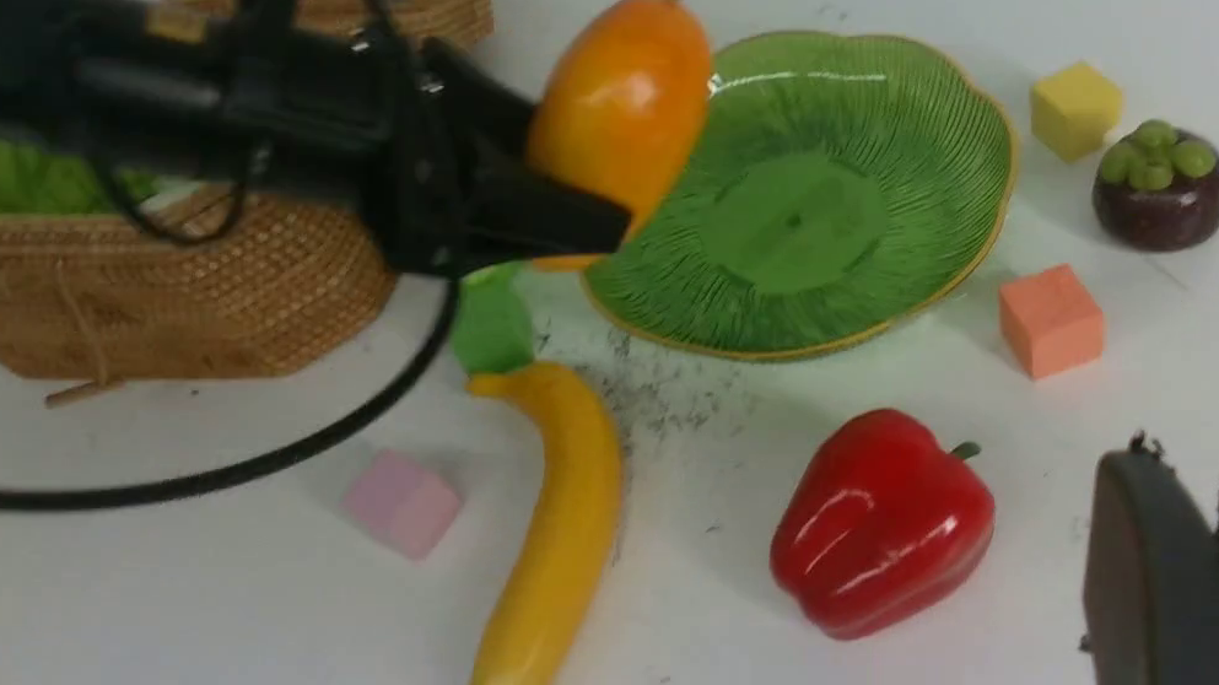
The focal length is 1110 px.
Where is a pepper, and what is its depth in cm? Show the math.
Location: (883, 523)
Edges: (799, 606), (951, 454)
Apparent size = √((951 − 799)² + (606 − 454)²) = 215 px
True size ≈ 8.4 cm
Distance from the camera = focal length × true size ÷ apparent size = 1110 × 8.4 ÷ 215 = 43.4 cm
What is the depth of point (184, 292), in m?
0.575
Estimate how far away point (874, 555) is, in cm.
42.7
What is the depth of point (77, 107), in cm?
33.1
